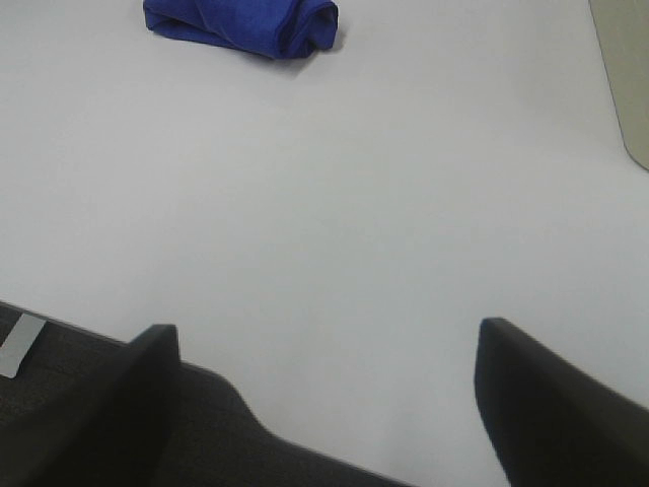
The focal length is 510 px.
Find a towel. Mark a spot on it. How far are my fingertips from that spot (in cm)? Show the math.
Where the fingertips would meet: pixel (325, 357), depth ~ 12.0 cm
Towel: pixel (278, 29), depth ~ 39.9 cm
Ahead = object depth - fingertip depth = 39.9 - 12.0 = 27.9 cm
Right of the fingertips ~ -3.6 cm
Down from the fingertips ~ -18.5 cm
Distance = sqrt(ahead**2 + right**2 + down**2) = sqrt(27.9**2 + (-3.6)**2 + (-18.5)**2) = 33.7 cm
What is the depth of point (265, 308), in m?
0.343
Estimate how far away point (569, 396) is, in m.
0.083
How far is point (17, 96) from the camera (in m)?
0.434
